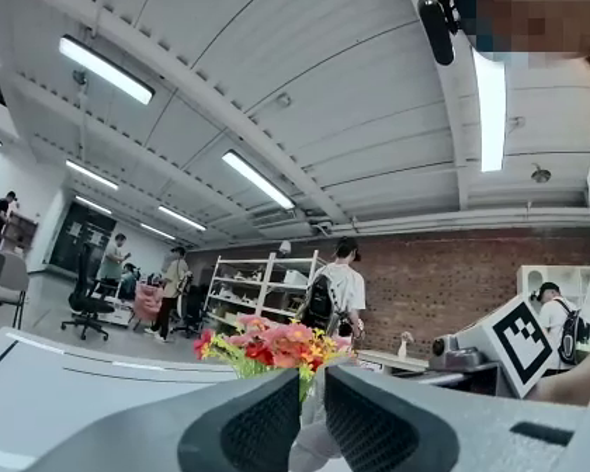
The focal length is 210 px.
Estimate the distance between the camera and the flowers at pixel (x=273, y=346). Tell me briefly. 0.21 m from the camera.
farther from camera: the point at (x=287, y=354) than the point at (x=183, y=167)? no
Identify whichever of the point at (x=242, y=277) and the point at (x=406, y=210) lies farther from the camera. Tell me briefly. the point at (x=242, y=277)
